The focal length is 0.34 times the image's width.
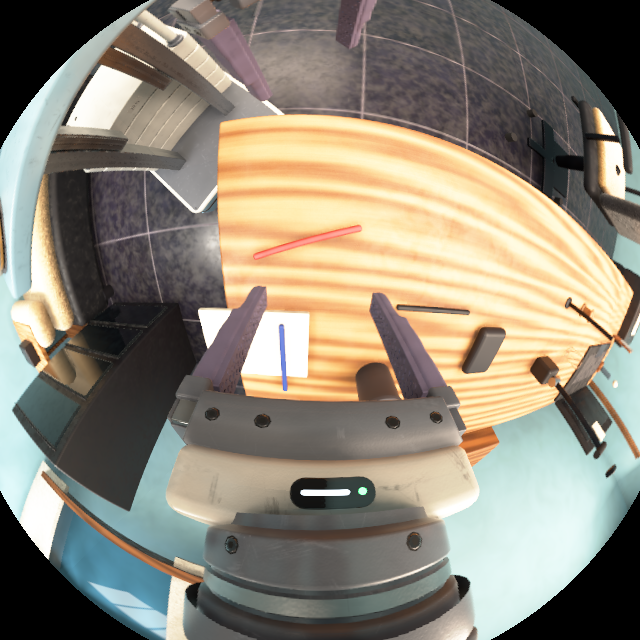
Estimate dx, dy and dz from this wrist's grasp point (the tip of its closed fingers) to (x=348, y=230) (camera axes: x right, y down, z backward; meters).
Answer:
(0.044, -0.120, -0.146)

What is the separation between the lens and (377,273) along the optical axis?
14.22 inches

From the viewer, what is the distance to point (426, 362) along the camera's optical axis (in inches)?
3.73

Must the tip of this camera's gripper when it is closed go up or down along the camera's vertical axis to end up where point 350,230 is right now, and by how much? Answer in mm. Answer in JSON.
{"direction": "up", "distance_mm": 120}

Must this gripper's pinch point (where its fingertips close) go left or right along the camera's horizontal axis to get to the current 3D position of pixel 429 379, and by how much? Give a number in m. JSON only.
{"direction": "right", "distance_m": 0.048}

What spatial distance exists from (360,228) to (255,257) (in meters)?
0.172

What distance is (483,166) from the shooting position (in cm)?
24.6

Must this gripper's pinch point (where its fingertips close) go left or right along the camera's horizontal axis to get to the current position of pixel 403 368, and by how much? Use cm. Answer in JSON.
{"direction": "right", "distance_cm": 4.1}

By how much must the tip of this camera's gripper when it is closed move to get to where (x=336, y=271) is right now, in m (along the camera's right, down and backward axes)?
(0.028, -0.065, -0.192)

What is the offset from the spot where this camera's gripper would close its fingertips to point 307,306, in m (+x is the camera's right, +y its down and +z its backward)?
(-0.022, -0.008, -0.226)

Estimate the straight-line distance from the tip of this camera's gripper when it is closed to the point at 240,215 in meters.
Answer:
0.241

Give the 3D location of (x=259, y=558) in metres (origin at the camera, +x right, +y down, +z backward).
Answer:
(-0.010, 0.038, -0.019)

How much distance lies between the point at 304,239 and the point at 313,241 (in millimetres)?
14

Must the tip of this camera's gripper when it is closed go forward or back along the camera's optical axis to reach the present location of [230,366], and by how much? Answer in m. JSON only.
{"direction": "back", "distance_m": 0.078}

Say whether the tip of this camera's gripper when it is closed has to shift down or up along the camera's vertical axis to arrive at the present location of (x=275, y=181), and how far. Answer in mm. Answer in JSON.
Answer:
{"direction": "up", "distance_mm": 194}

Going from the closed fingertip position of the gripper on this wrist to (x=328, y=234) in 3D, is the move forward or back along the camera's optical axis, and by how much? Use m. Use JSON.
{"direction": "forward", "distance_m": 0.150}

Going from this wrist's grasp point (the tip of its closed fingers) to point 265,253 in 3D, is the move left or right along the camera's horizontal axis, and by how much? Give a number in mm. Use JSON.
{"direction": "left", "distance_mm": 86}

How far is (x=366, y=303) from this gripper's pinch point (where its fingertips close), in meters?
0.240

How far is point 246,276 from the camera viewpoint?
1.184 feet
